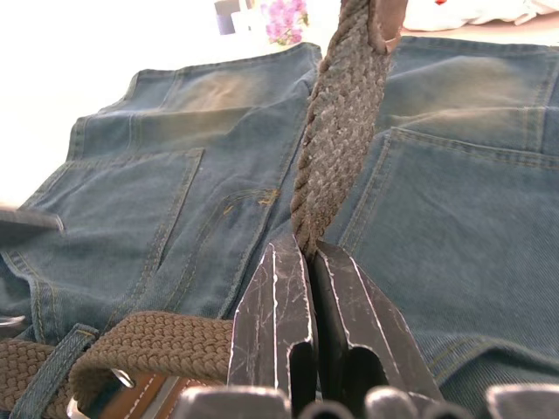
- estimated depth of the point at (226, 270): 21 centimetres
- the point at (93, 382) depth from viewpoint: 16 centimetres
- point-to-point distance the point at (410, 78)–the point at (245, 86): 19 centimetres
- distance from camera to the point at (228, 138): 33 centimetres
